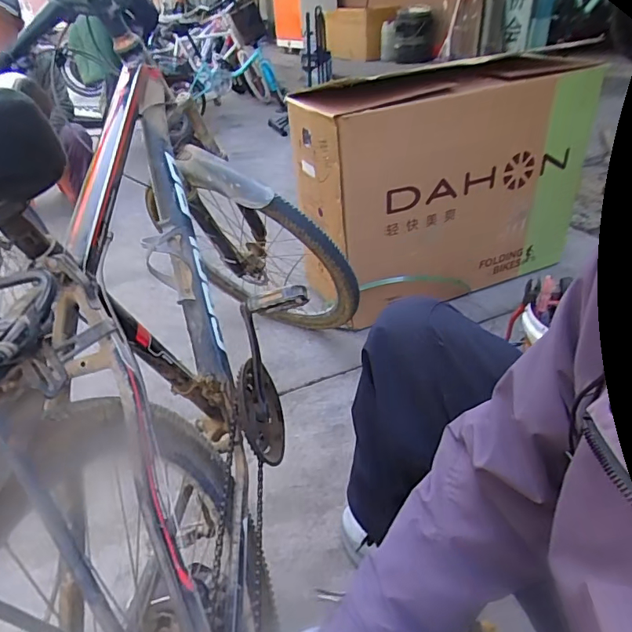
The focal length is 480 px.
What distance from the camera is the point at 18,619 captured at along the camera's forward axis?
0.270 metres

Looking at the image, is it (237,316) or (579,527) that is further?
(237,316)

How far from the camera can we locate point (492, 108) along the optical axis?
125.9cm

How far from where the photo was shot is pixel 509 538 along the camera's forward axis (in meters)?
0.448

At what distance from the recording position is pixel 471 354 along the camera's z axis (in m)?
0.546

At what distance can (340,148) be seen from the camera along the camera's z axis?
1.242 metres

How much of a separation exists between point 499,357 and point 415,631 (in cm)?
28.9

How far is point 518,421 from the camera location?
0.391 m

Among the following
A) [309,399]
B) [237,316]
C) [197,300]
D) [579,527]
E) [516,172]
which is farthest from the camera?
[237,316]

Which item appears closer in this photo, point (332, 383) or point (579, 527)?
point (579, 527)

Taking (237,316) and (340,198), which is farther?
(237,316)

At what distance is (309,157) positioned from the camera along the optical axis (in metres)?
1.391

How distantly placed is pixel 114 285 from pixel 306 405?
3.038 ft

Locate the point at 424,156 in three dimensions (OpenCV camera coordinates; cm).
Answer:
(29.1, -42.8, 129.1)

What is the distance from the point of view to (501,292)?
1.657m

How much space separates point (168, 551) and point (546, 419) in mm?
366

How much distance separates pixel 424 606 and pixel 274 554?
51.5 cm

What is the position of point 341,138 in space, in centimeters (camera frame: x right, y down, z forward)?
(6.5, -45.1, 122.1)

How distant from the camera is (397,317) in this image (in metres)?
0.612

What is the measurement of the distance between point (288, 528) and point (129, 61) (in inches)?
36.84

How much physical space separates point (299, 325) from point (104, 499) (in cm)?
75.4

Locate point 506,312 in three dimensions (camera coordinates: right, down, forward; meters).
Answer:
(0.617, -0.011, 1.562)

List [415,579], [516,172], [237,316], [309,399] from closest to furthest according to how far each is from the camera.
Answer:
[415,579]
[309,399]
[516,172]
[237,316]
